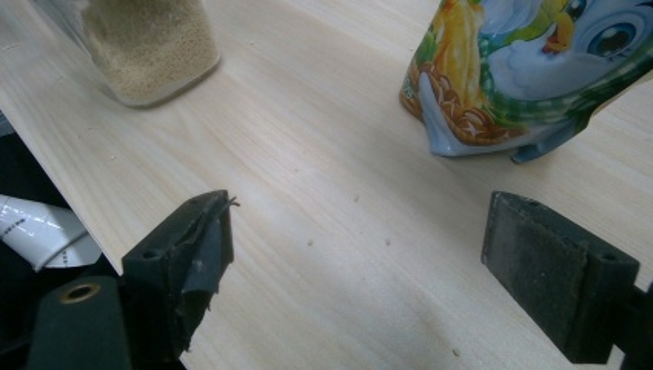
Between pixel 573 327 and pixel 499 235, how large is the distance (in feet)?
0.091

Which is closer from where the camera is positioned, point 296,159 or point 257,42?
point 296,159

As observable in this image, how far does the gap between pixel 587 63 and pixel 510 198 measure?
0.049 m

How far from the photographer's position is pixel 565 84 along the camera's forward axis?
4.14 inches

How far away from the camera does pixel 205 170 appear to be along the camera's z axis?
0.167 m

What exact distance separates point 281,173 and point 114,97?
0.390ft

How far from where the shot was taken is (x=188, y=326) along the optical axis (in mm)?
69

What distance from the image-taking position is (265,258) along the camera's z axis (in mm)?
141

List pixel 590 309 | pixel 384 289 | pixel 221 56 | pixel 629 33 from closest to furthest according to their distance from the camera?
pixel 590 309, pixel 629 33, pixel 384 289, pixel 221 56

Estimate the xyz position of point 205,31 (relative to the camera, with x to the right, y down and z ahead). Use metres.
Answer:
(-0.068, -0.087, 0.189)

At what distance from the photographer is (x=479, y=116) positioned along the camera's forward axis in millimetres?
133

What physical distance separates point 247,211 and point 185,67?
0.098 m

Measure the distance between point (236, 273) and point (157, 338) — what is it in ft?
0.237

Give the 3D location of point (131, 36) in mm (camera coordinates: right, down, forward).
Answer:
(-97, -74, 165)

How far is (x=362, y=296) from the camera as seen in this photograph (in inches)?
5.15

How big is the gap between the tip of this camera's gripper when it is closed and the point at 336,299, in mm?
43

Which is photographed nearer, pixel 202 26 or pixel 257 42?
pixel 202 26

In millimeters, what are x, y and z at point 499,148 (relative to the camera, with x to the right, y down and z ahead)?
(78, -16, 150)

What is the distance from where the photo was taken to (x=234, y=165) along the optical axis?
0.551 feet

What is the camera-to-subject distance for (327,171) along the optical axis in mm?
164

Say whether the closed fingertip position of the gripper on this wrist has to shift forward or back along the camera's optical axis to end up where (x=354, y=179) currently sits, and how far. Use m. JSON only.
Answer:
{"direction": "forward", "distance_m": 0.049}

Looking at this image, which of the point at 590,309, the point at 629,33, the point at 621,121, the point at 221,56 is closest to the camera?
the point at 590,309

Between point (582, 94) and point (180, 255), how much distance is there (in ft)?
0.420

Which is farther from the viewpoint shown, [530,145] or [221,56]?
[221,56]

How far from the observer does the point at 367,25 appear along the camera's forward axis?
0.233 meters

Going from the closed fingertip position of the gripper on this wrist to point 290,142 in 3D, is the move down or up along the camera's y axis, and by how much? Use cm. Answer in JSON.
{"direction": "up", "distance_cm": 2.8}

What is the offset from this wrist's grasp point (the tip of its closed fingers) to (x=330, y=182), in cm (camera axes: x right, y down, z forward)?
(-0.7, -0.8, 4.8)
